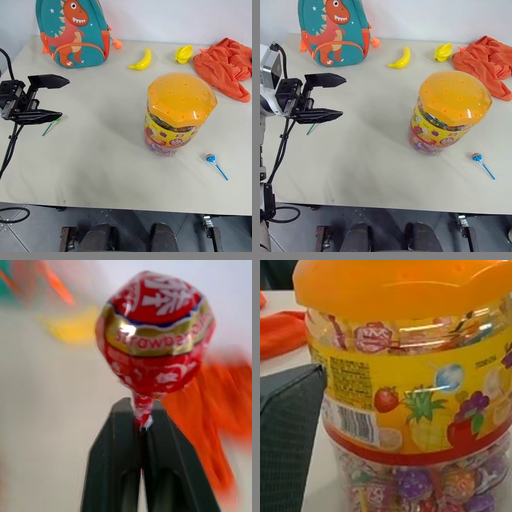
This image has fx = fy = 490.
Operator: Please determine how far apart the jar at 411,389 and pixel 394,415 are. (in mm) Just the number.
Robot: 19
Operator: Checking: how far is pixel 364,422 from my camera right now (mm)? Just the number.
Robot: 286
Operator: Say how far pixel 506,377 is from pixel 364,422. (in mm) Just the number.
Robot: 85
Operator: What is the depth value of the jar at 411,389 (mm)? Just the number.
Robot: 266
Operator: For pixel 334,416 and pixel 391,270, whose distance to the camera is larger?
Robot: pixel 334,416
